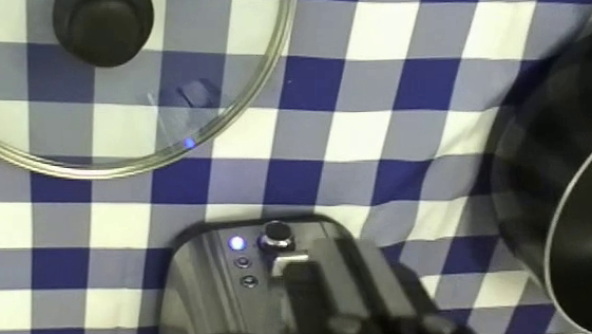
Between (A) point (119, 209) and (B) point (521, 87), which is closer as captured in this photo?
(A) point (119, 209)

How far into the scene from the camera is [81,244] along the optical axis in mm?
560

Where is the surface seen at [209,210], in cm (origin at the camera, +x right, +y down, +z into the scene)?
(-6.5, 3.3, 57.5)

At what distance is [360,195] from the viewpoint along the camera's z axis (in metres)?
0.602

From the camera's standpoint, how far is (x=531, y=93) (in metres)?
0.577

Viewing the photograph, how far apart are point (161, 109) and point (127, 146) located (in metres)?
0.036

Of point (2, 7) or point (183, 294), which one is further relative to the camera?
point (183, 294)

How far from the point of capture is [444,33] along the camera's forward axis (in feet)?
1.810

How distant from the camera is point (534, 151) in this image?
55.1cm

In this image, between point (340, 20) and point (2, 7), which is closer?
point (2, 7)

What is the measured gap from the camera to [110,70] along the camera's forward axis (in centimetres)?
49.8

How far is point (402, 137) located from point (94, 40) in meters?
0.248

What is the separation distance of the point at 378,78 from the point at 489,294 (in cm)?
24.9

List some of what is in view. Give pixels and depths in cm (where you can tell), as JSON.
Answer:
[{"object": "toaster", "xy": [198, 301], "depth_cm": 54.1}, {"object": "lever", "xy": [292, 261]}]

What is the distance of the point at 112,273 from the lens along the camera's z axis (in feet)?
1.899

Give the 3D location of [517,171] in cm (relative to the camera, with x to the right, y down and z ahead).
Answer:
(15.3, 0.4, 56.7)

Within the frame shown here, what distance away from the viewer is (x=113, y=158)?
53.0 centimetres

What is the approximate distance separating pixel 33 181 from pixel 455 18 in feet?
1.017
